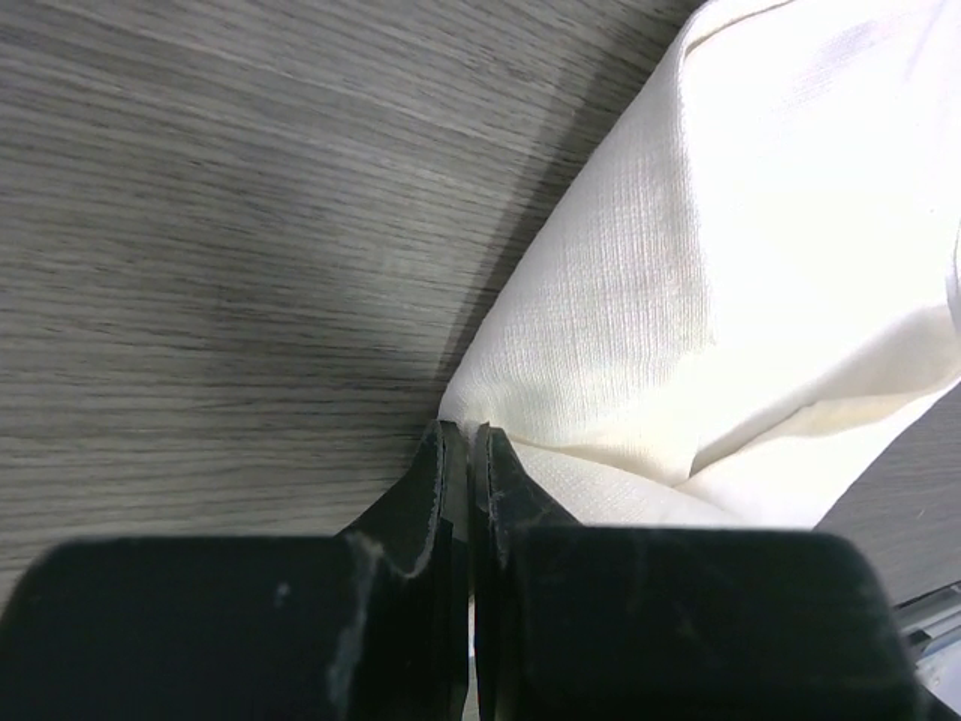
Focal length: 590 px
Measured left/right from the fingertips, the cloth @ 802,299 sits 11.3 centimetres to the right.
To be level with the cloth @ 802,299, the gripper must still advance 6.2 centimetres.
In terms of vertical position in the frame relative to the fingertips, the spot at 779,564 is further down.
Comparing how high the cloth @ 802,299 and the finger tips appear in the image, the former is higher.
